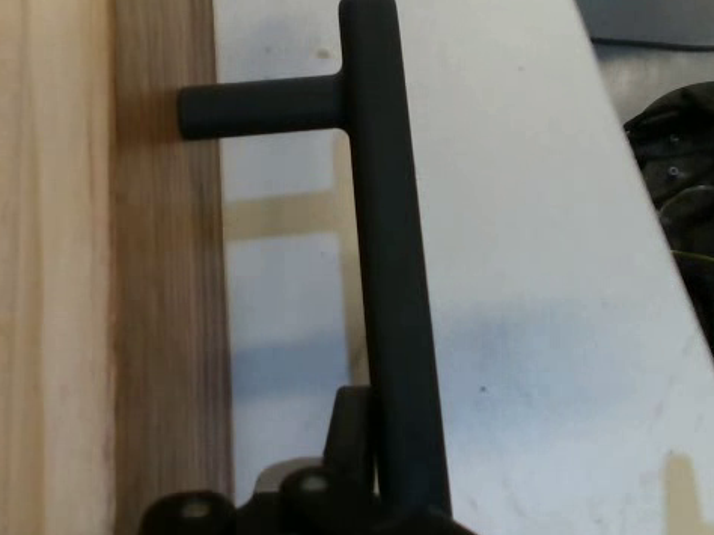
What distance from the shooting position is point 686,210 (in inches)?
27.39

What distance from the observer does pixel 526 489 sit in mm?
254

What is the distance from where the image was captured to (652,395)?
25.9 centimetres

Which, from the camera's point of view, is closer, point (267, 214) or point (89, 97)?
point (89, 97)

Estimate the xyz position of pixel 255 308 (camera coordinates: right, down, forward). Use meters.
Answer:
(-0.031, 0.012, 0.278)

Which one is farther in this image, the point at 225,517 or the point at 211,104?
the point at 211,104

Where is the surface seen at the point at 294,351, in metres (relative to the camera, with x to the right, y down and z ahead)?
(-0.019, 0.025, 0.272)

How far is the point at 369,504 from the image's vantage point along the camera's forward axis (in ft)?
0.40

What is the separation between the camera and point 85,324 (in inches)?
5.54

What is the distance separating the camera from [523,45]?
29.8 cm

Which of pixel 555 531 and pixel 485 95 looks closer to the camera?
pixel 555 531

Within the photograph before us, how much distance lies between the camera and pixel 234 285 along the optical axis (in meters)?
0.28

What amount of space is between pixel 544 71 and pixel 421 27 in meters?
0.04

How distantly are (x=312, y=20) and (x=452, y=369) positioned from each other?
12.8cm

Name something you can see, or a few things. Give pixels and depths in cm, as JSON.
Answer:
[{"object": "black handle", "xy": [389, 269], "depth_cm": 18.8}]

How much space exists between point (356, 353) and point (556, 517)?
2.87 inches

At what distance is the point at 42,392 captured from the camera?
0.14 metres

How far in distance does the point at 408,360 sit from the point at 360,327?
92 mm
